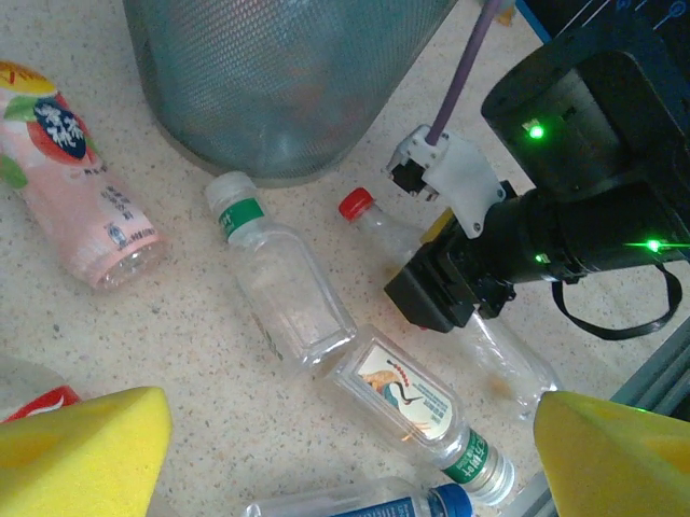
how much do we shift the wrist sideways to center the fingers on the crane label The left-right offset of the crane label with respect to the end effector is 1.5 inches right.
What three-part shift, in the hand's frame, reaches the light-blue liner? My fingers reach the light-blue liner once I move 1.8 inches left, 1.9 inches up and 8.7 inches forward.
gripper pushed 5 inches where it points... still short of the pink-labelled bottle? Yes.
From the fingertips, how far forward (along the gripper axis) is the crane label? Along where the gripper points, the separation between its tips and the crane label is 5.9 inches.
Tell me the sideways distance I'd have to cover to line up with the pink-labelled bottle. Measured left/right from the fingertips, the pink-labelled bottle sits 7.0 inches left.
